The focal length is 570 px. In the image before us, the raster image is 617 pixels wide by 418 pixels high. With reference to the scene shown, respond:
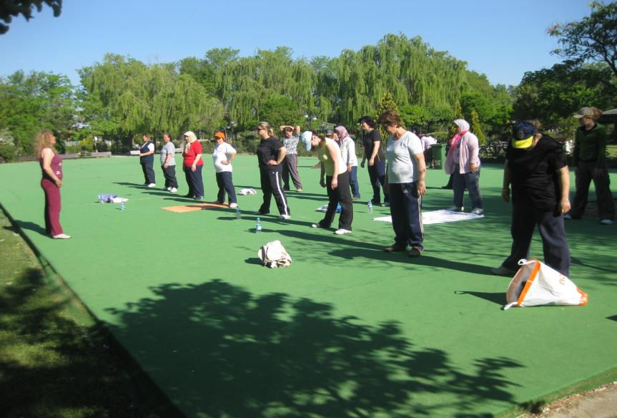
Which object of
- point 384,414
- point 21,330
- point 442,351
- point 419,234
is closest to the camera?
point 384,414

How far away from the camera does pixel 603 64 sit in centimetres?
1980

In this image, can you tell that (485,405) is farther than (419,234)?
No

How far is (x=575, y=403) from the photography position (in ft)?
11.9

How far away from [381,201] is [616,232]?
5392 millimetres

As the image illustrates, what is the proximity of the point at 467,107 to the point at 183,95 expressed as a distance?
28.0 m

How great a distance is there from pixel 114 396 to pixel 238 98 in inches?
2298

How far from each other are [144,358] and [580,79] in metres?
18.8

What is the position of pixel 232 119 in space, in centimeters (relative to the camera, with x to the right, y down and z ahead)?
(-805, -945, 6059)

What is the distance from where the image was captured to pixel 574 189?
1493cm

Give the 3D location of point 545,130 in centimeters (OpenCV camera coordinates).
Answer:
(1306, -432, 3148)

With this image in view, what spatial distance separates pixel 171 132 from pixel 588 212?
48.1 meters

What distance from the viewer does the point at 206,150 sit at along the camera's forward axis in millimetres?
49656

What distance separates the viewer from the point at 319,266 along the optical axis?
7109 millimetres

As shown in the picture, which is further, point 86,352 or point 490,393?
point 86,352

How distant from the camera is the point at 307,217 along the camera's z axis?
11.3 metres

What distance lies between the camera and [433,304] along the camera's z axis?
215 inches

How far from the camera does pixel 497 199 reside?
13.3 metres

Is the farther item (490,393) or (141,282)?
(141,282)

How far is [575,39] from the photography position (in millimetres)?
18844

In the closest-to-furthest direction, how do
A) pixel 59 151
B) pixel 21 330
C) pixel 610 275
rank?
pixel 21 330 → pixel 610 275 → pixel 59 151

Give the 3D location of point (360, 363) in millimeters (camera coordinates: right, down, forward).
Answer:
(379, 1120, 4148)

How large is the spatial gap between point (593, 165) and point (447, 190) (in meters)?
6.23
